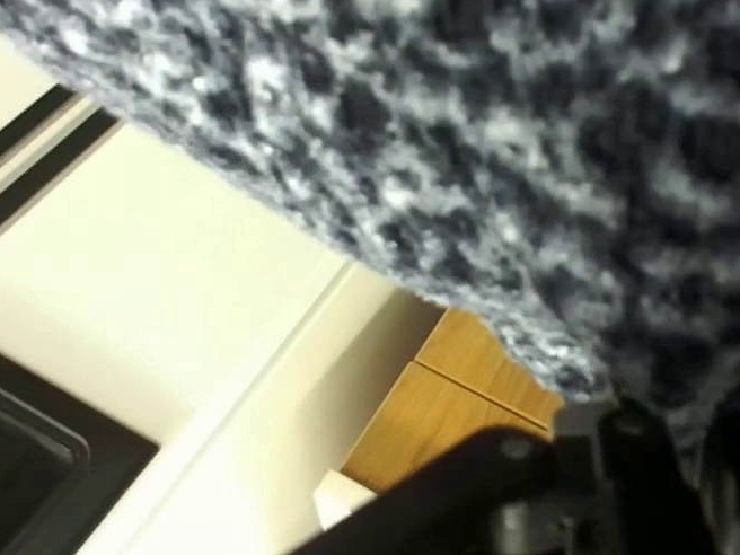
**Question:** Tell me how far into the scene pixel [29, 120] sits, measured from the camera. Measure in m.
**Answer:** Pixel [29, 120] sits about 0.949 m away.

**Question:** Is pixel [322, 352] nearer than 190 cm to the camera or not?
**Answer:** Yes

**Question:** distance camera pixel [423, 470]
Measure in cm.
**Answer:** Roughly 11.4 cm.

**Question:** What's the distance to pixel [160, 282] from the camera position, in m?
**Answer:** 0.832 m.

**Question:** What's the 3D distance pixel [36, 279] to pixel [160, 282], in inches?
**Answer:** Just about 4.5 in.

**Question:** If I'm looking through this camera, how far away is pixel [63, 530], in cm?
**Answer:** About 69.2 cm from the camera.

